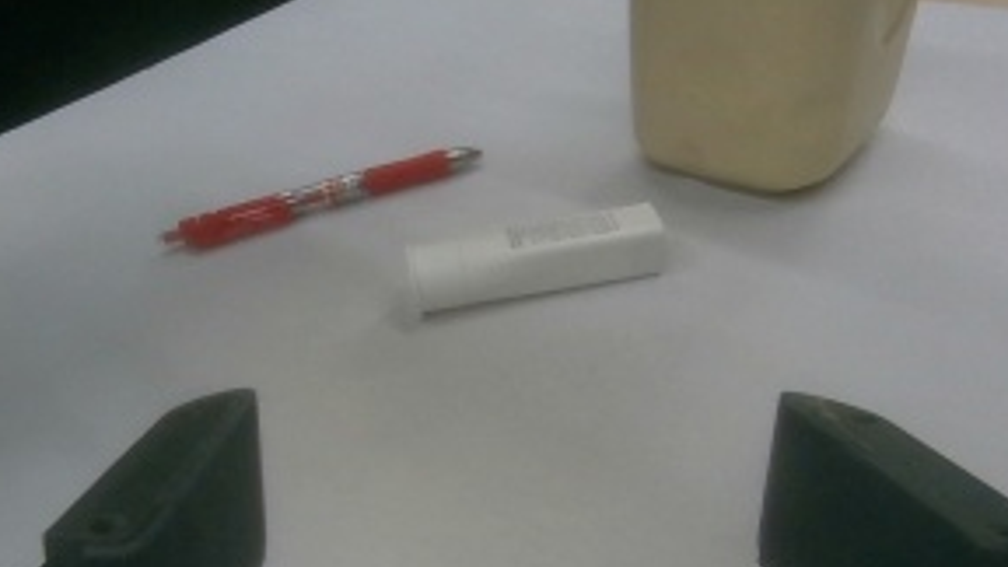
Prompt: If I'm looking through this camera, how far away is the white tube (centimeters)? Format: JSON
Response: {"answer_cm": 25.9}

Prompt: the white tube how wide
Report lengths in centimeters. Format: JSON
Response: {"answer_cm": 2.3}

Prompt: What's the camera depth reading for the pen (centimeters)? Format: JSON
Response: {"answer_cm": 33.4}

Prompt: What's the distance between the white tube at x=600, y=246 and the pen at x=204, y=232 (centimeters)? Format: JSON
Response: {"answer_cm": 17.6}

